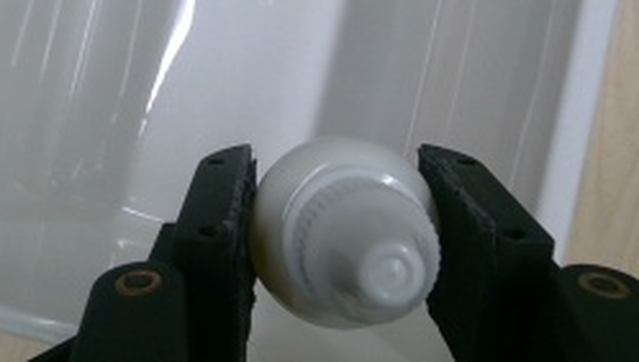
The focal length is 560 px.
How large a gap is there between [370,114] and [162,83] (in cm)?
9.2

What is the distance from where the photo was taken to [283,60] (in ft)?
0.79

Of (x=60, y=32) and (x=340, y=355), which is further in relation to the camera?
(x=60, y=32)

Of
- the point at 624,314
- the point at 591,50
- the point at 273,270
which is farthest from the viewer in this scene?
the point at 591,50

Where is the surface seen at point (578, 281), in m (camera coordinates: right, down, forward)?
(0.032, 0.013, 0.073)

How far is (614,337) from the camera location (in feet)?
0.21

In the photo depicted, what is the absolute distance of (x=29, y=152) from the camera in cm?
23.1

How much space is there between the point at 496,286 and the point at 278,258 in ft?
0.11

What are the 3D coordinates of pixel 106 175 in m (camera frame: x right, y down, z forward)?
(-0.094, -0.002, 0.240)

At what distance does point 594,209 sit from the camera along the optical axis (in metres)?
0.24

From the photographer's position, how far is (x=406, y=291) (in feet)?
0.26

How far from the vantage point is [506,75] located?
24.3cm

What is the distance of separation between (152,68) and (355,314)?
0.19 metres

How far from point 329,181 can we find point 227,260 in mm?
22

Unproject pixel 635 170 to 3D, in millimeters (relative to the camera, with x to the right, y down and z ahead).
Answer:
(134, -5, 244)

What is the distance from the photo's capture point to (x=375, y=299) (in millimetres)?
78

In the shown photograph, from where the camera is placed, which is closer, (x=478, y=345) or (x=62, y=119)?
(x=478, y=345)

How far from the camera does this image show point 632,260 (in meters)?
0.24

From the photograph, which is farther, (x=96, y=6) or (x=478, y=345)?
(x=96, y=6)

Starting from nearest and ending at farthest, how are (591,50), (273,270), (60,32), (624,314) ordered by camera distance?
(624,314) → (273,270) → (591,50) → (60,32)

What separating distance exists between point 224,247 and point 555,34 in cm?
8.7

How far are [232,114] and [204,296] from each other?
0.566 ft

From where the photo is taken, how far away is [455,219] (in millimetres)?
89
